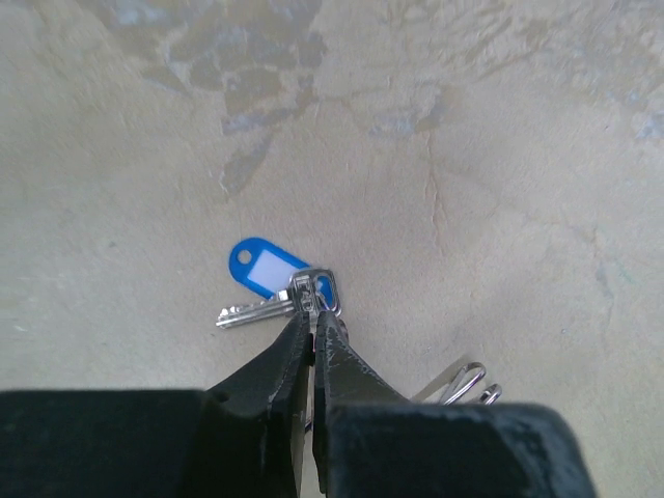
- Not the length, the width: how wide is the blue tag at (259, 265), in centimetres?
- 2.8 centimetres
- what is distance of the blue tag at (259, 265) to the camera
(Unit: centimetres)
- 17.8 centimetres
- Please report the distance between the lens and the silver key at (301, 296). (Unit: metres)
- 0.175 metres
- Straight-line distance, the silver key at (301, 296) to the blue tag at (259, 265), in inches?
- 0.9 inches
